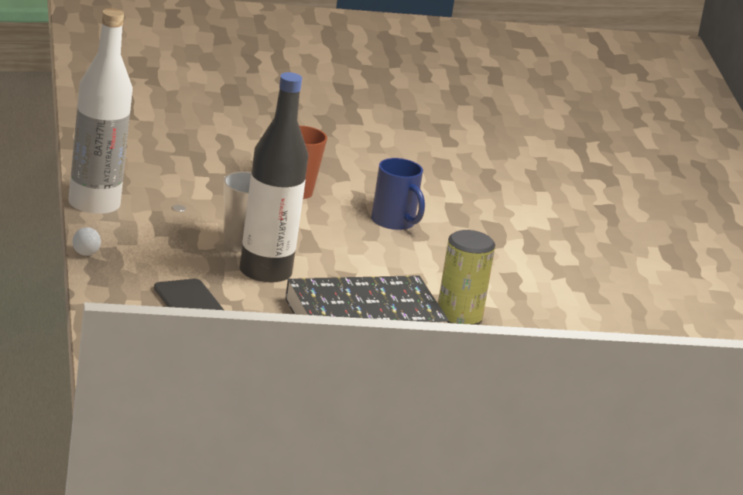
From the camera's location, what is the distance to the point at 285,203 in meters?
3.92

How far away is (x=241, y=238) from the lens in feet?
13.24

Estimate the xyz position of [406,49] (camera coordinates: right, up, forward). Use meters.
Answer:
(0.060, 0.338, 4.804)

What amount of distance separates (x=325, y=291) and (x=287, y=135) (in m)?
0.22

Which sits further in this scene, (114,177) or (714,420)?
(114,177)

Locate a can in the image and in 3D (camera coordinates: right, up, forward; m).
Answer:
(466, 276), at (0.131, -0.040, 3.899)

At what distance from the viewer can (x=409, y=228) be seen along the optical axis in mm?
4190

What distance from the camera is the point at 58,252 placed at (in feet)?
18.29

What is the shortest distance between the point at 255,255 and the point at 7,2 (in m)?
1.68

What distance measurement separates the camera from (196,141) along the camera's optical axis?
436.3 centimetres

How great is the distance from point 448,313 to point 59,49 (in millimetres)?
1003

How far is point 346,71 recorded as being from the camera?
468.4 cm

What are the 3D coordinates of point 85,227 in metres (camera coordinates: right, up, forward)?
(-0.402, 0.028, 3.966)

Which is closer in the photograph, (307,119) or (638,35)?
(307,119)

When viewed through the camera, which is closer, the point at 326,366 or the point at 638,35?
the point at 326,366

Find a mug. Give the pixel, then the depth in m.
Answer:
(398, 194), 4.154 m

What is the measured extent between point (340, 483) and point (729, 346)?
0.52m

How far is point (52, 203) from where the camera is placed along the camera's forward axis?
5760mm

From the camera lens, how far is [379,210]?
4.18 meters
